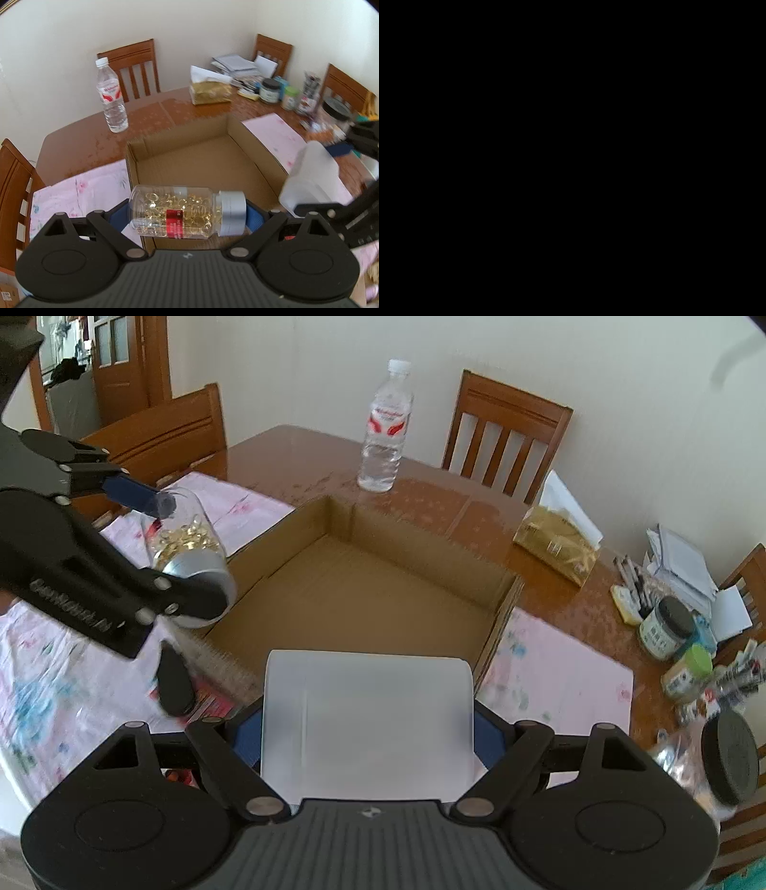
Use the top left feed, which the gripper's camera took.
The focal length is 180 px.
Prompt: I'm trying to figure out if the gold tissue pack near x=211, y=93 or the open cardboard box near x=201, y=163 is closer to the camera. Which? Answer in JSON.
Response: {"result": "open cardboard box"}

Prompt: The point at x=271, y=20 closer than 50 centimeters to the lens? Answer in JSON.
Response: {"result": false}

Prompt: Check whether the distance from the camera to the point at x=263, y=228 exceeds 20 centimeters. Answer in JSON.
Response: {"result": false}

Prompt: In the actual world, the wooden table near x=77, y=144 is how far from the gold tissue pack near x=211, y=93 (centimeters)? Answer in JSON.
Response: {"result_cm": 45.3}

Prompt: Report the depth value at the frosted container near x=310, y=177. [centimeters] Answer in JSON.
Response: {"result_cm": 13.7}

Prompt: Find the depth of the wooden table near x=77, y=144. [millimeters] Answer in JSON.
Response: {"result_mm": 473}

